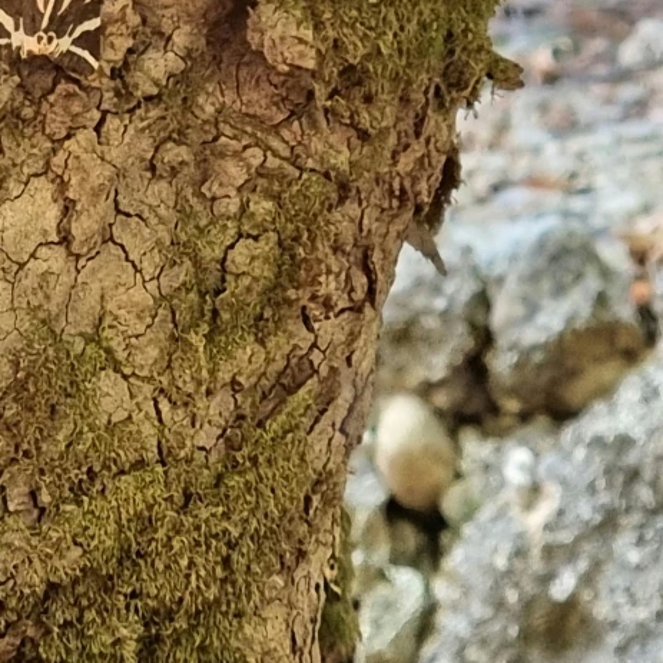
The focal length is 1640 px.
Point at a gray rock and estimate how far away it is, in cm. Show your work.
Pixel: (560, 325)
Edges: (543, 410), (582, 228)
Span in pixels = √((582 − 543)² + (410 − 228)²) = 186 px
True span ≈ 9.0 cm
Distance from the camera = focal length × true span ÷ span in pixels = 1640 × 9.0 ÷ 186 = 79.4 cm
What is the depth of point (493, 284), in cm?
82.3
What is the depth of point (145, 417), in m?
0.490
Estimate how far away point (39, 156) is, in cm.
47.4
